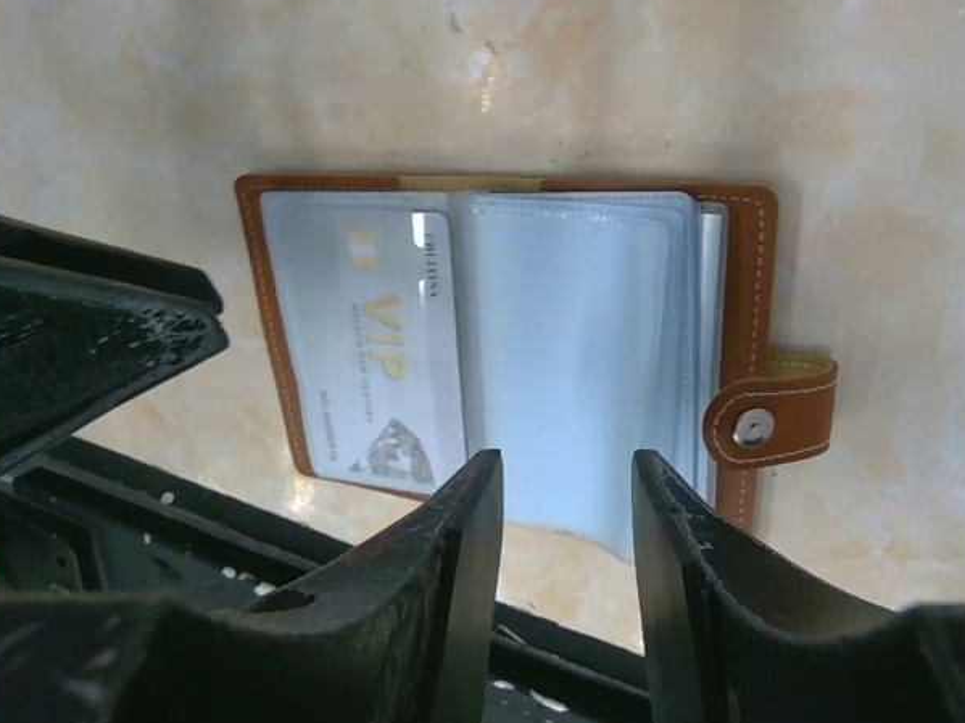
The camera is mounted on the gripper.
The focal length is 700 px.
the white VIP card located at (360,256) camera depth (cm): 20
physical length of the white VIP card located at (360,256) (cm): 9
